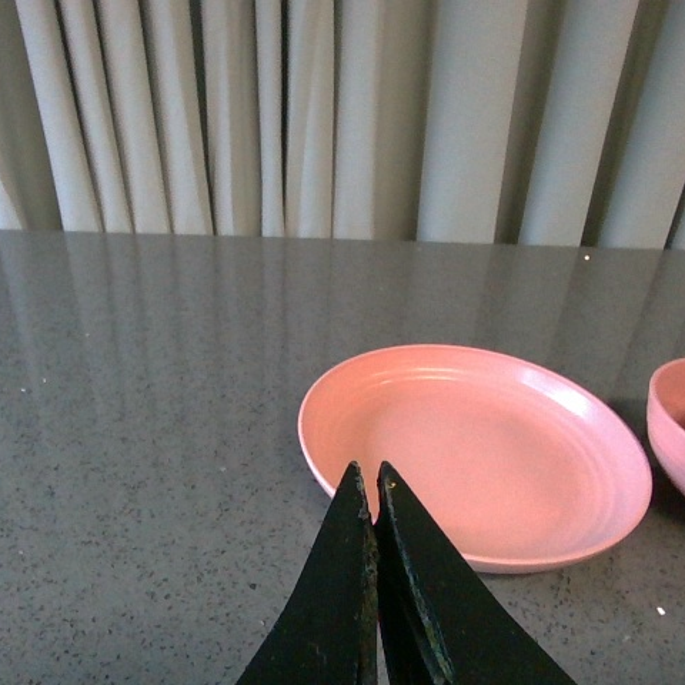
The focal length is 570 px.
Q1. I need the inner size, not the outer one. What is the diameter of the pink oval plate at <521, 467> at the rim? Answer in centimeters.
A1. 18.4 centimeters

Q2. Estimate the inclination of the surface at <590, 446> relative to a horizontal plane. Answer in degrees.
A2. 36°

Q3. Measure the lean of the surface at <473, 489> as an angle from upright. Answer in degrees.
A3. 89°

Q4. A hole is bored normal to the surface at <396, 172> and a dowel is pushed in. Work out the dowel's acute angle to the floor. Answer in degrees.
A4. 3°

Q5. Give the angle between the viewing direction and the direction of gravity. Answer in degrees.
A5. 62°

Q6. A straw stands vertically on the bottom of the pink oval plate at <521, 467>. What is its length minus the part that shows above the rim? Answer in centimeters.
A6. 2.4 centimeters

